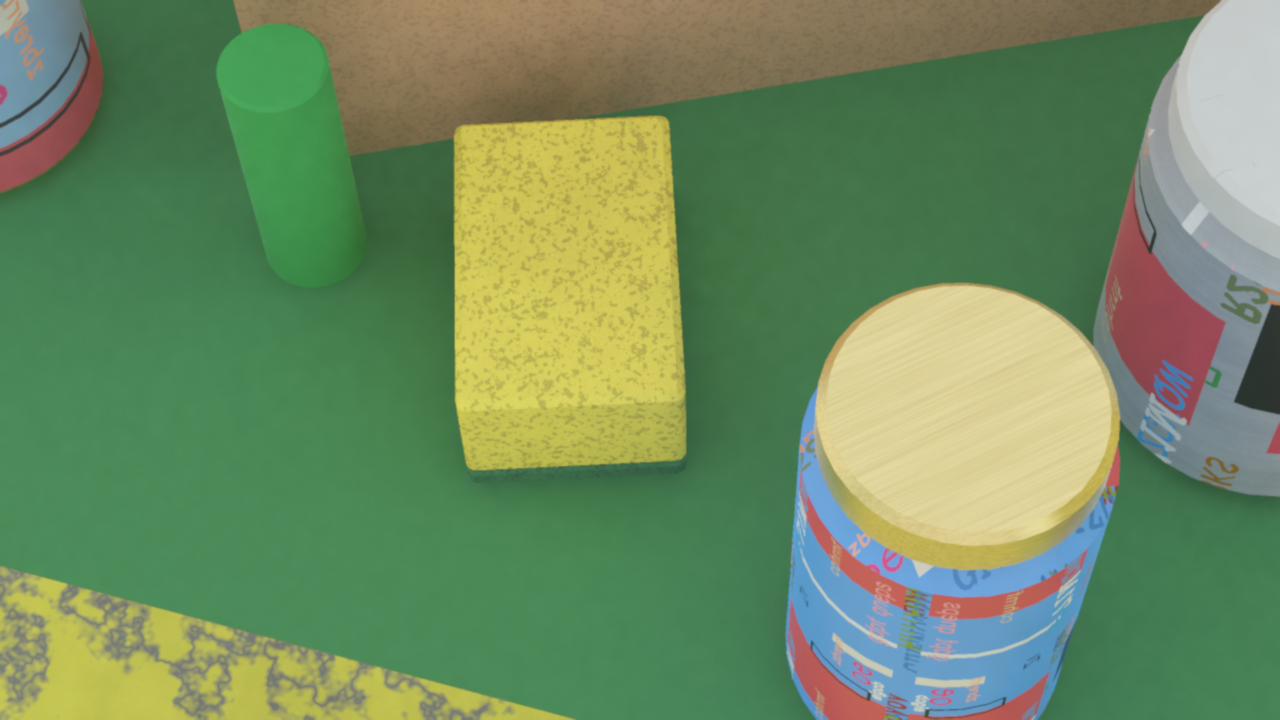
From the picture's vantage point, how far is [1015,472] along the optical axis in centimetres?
47.7

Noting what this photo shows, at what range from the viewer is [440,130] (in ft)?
2.19

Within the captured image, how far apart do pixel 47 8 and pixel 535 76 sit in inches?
5.14

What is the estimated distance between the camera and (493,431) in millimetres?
593

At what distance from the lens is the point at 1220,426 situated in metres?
0.58

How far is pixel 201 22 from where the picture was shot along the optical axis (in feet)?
2.29

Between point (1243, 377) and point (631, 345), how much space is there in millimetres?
146

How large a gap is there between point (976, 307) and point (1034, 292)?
0.492 ft

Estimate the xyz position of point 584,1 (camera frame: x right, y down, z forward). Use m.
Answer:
(-0.015, -0.095, 0.633)

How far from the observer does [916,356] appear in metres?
0.49

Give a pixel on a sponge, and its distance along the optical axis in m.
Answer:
(567, 300), 0.597 m

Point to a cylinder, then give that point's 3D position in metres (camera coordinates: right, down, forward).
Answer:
(293, 153), at (-0.086, -0.051, 0.595)

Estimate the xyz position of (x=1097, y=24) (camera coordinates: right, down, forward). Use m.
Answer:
(0.131, -0.096, 0.684)

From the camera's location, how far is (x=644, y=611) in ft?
1.96

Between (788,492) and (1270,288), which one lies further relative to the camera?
(788,492)

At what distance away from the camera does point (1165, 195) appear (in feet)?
1.78

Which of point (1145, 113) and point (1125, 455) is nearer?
point (1125, 455)

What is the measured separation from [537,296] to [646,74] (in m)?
0.10
